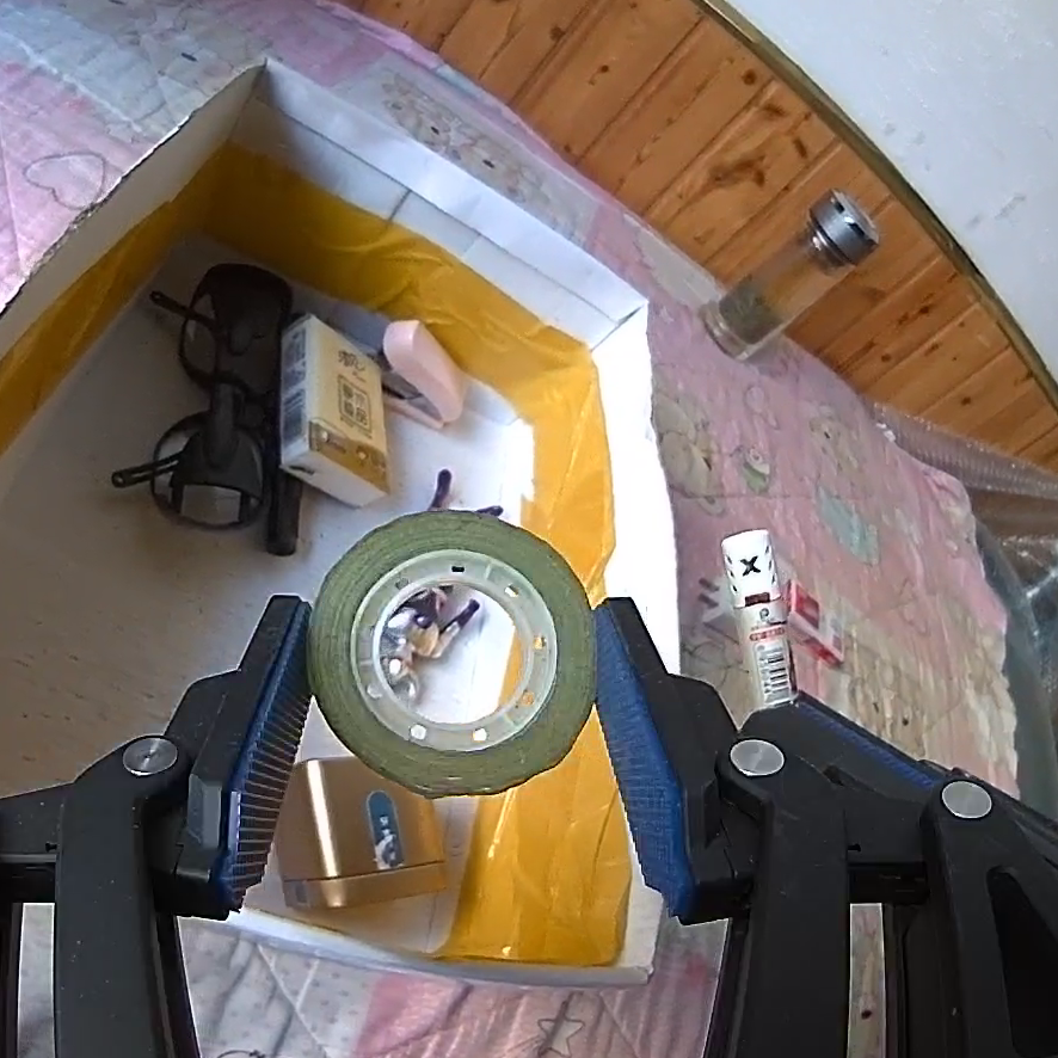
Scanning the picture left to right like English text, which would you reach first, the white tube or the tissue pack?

the tissue pack

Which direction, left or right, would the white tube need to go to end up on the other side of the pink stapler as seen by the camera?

left

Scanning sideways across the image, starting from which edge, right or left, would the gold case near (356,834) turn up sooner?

left

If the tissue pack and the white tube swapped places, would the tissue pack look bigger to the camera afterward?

yes

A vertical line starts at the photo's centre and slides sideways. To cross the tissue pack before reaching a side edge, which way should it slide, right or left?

left

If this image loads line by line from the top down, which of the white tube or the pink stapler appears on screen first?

the pink stapler

